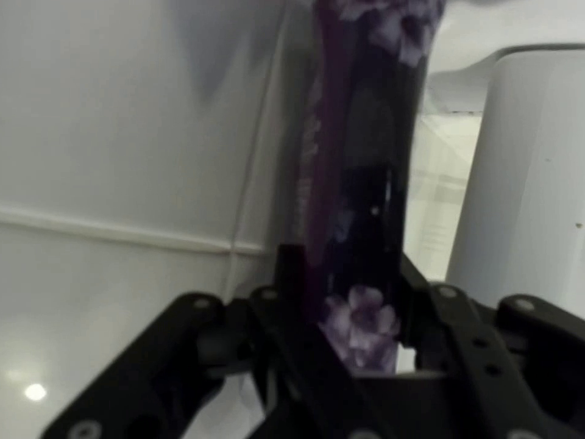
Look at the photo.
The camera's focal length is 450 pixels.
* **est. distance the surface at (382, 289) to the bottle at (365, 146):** 4.5 cm.
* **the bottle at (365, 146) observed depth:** 13.8 cm.
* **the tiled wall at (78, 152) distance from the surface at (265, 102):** 8.4 cm.
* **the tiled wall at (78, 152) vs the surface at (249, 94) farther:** The surface at (249, 94).
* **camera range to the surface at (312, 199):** 14.6 cm.
